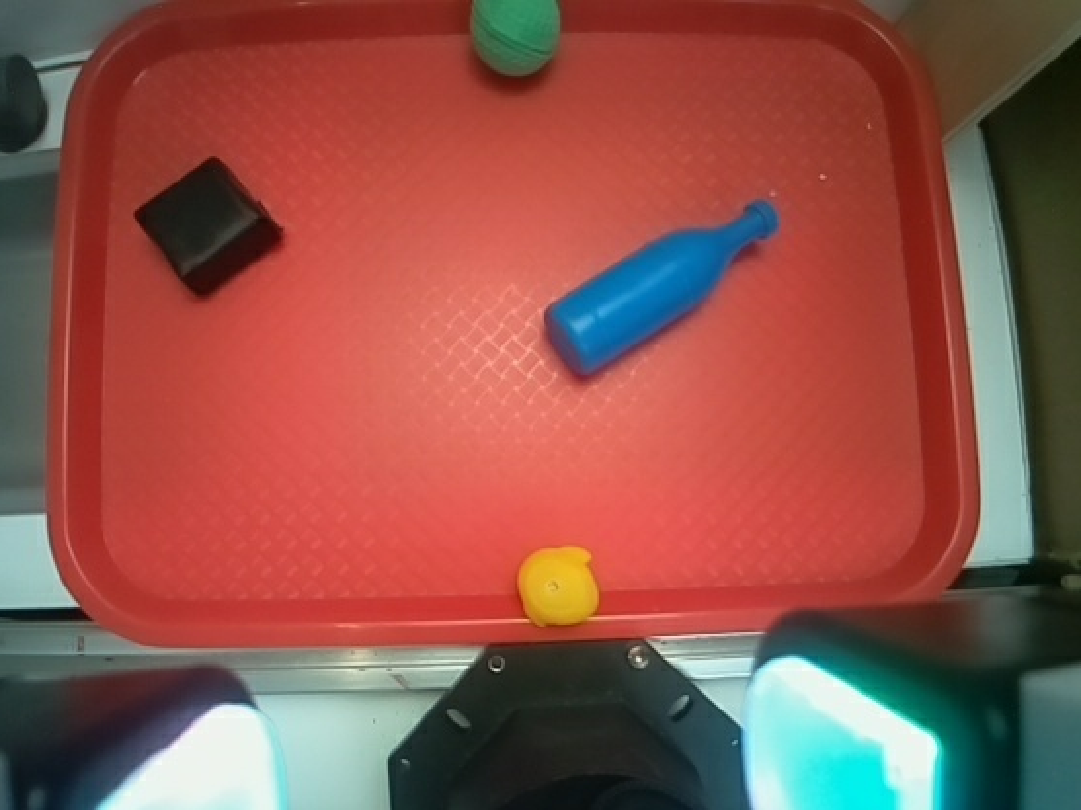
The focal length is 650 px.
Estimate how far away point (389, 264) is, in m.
0.29
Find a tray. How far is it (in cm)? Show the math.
Pixel: (94, 352)
Opposite edges: (53, 324), (964, 324)
Span in pixels = 964 - 53 = 911 px
Actual span ~ 41.2 cm
Distance from the camera = focal length * actual span / span in pixels = 650 * 41.2 / 911 = 29.4 cm
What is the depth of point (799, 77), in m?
0.31
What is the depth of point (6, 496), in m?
0.28
